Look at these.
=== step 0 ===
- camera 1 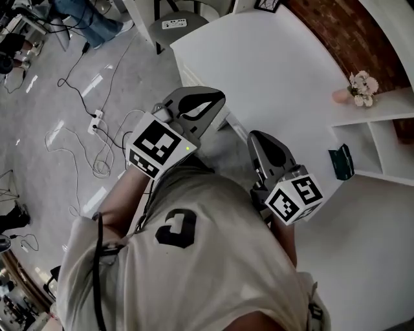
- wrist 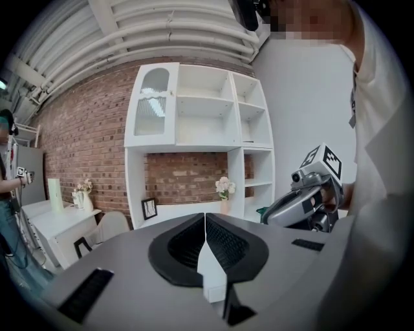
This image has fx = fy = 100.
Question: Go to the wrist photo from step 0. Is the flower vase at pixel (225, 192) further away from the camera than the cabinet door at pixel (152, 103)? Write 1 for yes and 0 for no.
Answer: 1

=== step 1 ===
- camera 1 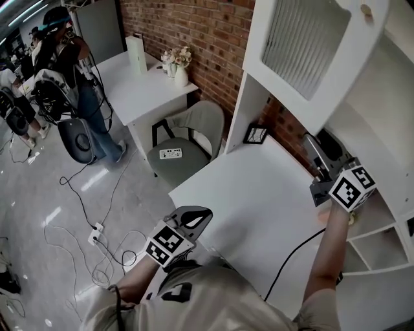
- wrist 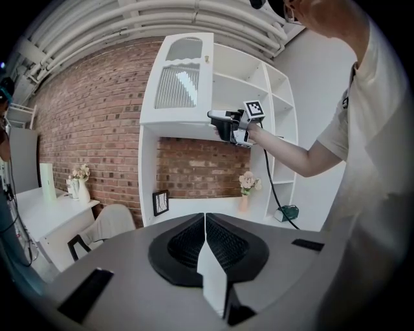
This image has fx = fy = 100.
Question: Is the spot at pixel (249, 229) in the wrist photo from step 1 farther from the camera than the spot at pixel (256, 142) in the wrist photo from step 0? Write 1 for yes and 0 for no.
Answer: 0

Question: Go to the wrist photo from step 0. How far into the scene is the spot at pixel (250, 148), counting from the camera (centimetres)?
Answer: Approx. 60.6 centimetres.

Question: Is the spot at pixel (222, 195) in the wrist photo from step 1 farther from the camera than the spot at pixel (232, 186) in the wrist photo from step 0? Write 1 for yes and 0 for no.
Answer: 1

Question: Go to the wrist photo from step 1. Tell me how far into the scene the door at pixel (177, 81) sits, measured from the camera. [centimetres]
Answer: Approx. 36.2 centimetres.

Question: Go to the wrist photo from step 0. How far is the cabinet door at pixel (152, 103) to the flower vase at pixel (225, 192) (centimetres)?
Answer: Approx. 74.3 centimetres.

